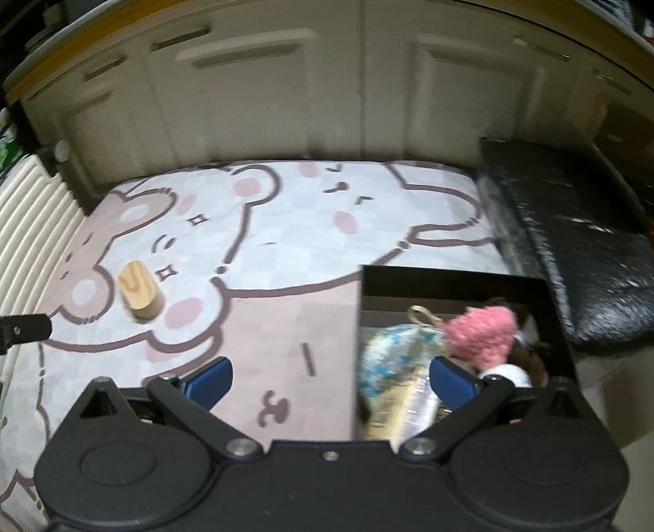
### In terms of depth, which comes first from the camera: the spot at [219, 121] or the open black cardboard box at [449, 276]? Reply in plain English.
It looks like the open black cardboard box at [449, 276] is nearer.

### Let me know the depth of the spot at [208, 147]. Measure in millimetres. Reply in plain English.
Roughly 477 mm from the viewpoint.

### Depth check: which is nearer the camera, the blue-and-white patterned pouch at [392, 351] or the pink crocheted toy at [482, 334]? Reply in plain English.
The closer one is the pink crocheted toy.

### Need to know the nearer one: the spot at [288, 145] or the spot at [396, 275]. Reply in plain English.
It's the spot at [396, 275].

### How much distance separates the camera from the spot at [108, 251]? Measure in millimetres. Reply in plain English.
393 mm from the camera.

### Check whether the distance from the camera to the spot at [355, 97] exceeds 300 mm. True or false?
True

